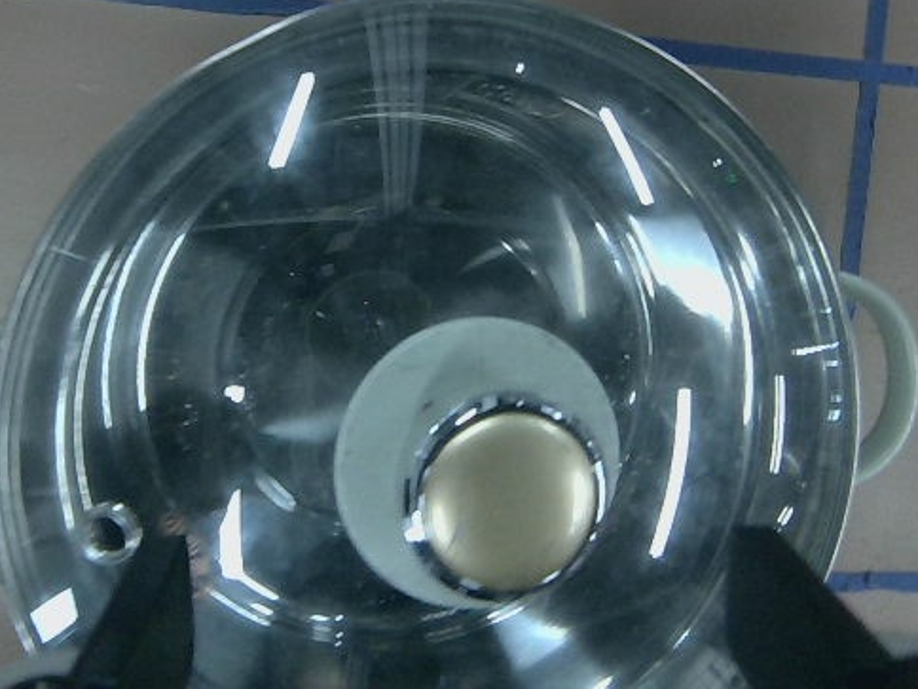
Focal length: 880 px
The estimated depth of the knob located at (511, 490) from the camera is 0.185 m.
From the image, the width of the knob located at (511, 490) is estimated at 0.038 m.
